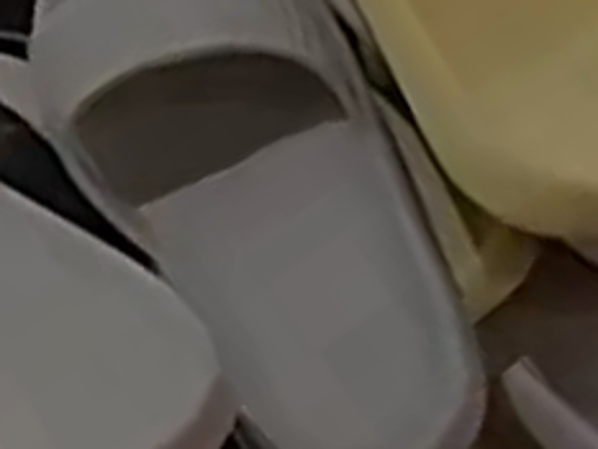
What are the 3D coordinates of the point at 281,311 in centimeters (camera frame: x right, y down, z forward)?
(-0.6, 2.9, 55.7)

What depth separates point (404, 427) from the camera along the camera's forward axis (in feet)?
1.749

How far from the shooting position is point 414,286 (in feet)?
1.799

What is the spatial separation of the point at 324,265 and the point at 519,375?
0.098 m

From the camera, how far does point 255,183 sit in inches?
22.83

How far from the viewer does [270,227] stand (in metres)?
0.566

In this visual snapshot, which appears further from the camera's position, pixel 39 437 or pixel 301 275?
pixel 301 275

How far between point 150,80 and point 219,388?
19.3 centimetres

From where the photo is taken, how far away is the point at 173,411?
0.451m

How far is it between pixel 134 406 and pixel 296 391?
0.339 feet

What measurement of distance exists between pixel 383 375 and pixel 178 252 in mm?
88

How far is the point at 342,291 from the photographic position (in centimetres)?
55.2

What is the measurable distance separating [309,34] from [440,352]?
0.136 m

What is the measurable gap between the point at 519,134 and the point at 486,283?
8.3 centimetres

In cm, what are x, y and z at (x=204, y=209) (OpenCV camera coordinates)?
(-3.3, -0.5, 58.9)

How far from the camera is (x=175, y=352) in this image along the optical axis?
46.5cm

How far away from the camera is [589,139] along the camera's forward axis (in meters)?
0.522

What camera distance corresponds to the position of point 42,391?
46.6cm

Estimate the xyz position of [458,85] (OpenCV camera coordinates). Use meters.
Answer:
(0.051, -0.044, 0.539)
